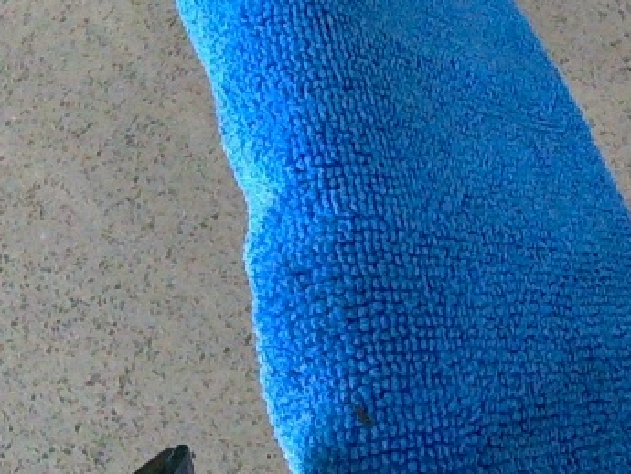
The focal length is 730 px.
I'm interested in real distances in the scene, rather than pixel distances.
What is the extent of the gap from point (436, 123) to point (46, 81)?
29.6 centimetres

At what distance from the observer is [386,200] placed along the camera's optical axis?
0.118 meters

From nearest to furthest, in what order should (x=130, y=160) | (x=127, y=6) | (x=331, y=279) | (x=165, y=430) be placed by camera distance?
(x=331, y=279) → (x=165, y=430) → (x=130, y=160) → (x=127, y=6)

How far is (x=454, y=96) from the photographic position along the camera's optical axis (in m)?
0.146

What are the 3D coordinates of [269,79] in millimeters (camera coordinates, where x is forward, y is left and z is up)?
(132, 7, 27)

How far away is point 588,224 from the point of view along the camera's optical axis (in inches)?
5.69

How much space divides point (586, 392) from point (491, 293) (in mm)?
25

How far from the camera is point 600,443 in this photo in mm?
118

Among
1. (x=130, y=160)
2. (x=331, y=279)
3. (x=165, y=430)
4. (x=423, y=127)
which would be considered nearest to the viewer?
(x=331, y=279)

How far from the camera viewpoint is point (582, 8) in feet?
1.071

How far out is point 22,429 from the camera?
0.312 m

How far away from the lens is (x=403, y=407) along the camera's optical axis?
0.331 feet

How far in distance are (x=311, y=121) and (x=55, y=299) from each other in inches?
9.47

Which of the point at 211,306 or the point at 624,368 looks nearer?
the point at 624,368

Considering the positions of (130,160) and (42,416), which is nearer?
(42,416)

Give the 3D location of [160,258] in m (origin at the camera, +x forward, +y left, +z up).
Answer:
(0.327, 0.066, -0.010)

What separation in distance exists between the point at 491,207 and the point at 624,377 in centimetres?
4.0

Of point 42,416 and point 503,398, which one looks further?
point 42,416

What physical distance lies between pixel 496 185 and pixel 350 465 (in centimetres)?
6.4

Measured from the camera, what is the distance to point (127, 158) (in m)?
0.353

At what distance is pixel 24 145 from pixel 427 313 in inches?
12.13

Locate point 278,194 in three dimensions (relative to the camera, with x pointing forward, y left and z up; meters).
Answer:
(0.120, 0.006, 0.006)

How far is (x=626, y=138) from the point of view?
0.295 meters
